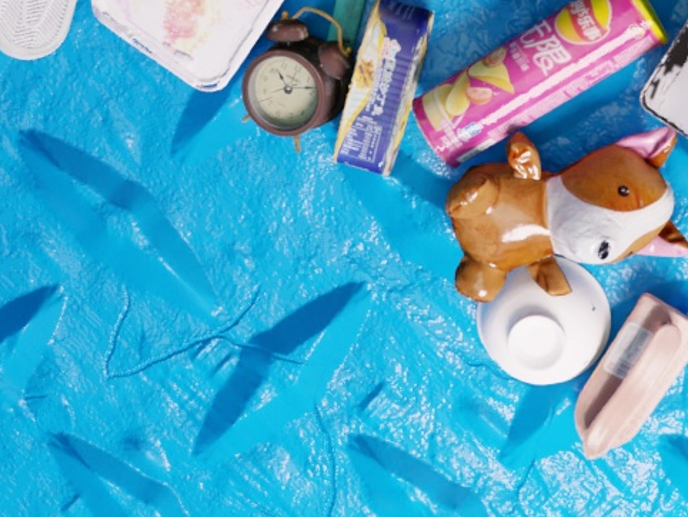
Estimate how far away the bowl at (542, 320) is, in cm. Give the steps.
Edge pixels: (476, 321), (611, 321)
Actual span ~ 11.6 cm
Apparent span = 611 - 476 = 135 px
Focal length ~ 1310 px
Distance from the camera = focal length * actual span / apparent span = 1310 * 11.6 / 135 = 112.6 cm
